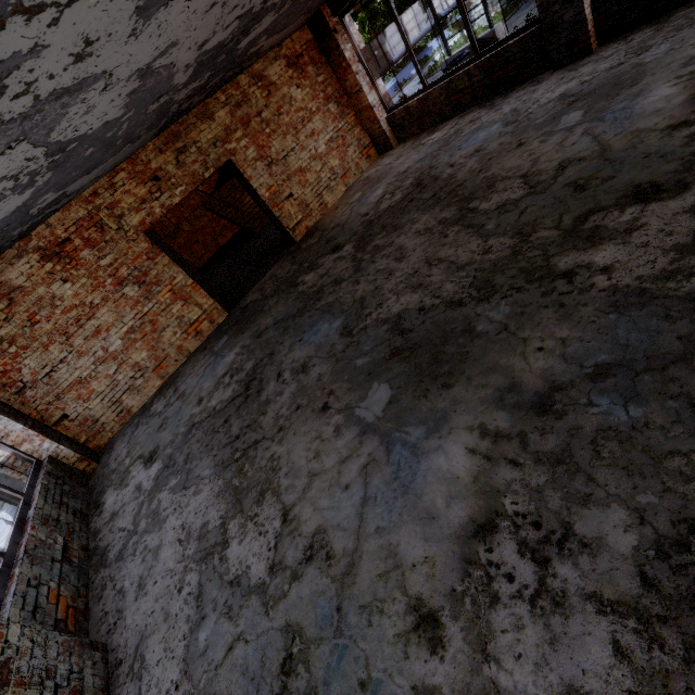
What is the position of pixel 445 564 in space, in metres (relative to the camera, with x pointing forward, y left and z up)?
(1.87, -0.53, -1.17)

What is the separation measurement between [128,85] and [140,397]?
5260mm

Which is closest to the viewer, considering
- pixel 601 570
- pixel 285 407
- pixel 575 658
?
pixel 575 658

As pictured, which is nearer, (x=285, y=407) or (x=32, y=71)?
(x=32, y=71)

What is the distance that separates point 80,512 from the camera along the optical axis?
4840 mm

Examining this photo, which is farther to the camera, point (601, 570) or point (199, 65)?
point (199, 65)

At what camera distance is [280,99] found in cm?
777

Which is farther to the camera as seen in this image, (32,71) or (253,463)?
(253,463)

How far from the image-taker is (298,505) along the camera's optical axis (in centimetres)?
276

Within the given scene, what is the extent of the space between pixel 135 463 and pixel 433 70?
87.1 feet

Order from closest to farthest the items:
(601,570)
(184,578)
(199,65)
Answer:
(601,570) < (184,578) < (199,65)

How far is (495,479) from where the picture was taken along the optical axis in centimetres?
202

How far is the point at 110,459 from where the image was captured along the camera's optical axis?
19.4ft

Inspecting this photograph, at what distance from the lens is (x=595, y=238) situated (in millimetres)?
2822

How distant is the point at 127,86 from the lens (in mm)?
3656

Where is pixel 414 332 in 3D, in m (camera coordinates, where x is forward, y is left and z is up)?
(3.38, -0.65, 0.14)

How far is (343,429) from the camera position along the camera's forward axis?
304 cm

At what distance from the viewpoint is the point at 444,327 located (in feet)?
10.4

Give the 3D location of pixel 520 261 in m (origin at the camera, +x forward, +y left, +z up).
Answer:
(3.17, -1.58, 0.79)

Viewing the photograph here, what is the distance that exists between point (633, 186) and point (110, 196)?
24.7ft

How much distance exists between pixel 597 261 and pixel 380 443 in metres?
2.17

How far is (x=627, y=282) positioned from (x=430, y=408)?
159 centimetres

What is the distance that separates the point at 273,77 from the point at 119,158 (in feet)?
12.9
